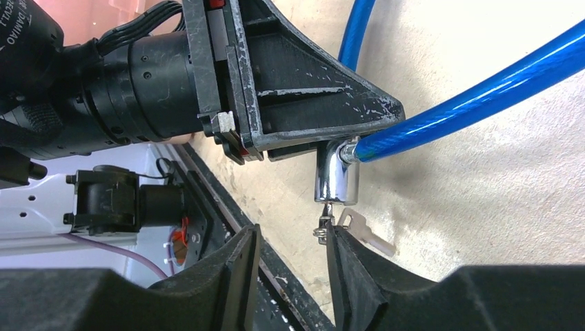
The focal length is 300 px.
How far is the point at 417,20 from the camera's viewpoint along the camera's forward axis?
18.2 cm

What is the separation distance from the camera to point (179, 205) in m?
0.438

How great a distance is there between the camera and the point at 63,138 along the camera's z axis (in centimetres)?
15.3

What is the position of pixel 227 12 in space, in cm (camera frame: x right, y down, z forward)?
(-3.4, -7.7, 14.6)

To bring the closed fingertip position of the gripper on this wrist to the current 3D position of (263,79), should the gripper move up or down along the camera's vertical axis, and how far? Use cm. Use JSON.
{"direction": "up", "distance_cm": 7.2}

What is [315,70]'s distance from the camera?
0.517 feet

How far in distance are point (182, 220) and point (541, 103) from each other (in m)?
0.429

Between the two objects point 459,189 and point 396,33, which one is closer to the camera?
point 459,189

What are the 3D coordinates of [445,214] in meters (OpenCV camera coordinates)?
(0.081, 0.024, 0.163)

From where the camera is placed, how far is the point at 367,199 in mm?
205

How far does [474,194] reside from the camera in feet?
0.499

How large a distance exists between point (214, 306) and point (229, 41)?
124 mm

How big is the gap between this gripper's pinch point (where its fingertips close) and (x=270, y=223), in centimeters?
15.1

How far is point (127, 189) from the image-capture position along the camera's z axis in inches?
15.23

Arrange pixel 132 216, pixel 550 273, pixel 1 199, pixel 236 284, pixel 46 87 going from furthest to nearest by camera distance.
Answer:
pixel 132 216
pixel 1 199
pixel 46 87
pixel 236 284
pixel 550 273

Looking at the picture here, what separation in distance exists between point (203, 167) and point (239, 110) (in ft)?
1.056

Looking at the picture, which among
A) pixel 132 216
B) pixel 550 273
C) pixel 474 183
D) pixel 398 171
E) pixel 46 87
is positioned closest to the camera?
pixel 550 273

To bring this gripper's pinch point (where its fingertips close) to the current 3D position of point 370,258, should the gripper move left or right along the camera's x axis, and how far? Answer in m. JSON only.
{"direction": "right", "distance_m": 0.024}

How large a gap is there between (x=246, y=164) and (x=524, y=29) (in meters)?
0.264

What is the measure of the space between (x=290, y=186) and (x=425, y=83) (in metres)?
0.143

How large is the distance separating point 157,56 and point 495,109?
0.490ft

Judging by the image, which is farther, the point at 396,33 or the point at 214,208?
the point at 214,208

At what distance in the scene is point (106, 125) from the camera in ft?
0.507

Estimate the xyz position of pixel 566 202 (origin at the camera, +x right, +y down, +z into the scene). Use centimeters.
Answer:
(11.3, 1.4, 12.4)

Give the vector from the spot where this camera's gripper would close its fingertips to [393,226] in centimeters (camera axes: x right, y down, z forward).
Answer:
(6.2, 1.0, 4.0)

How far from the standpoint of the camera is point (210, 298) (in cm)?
5.9

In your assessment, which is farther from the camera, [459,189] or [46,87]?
[459,189]
